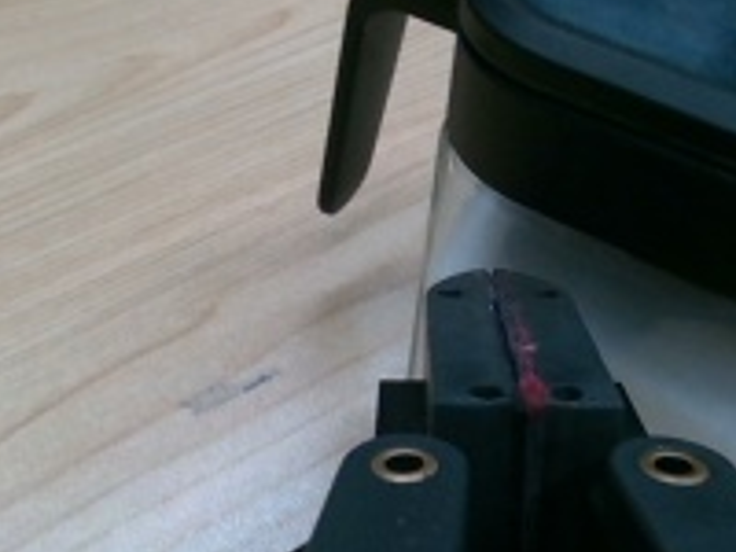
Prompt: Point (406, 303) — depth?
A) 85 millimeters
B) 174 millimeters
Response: B)

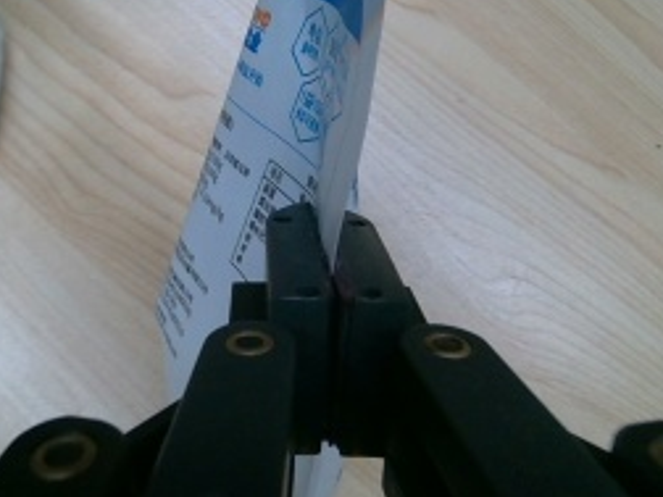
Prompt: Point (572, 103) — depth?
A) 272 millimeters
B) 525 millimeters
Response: A)

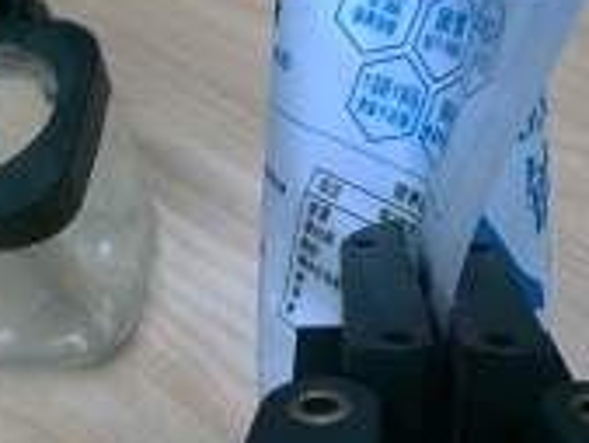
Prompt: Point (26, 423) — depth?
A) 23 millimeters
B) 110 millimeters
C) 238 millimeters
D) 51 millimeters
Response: C)

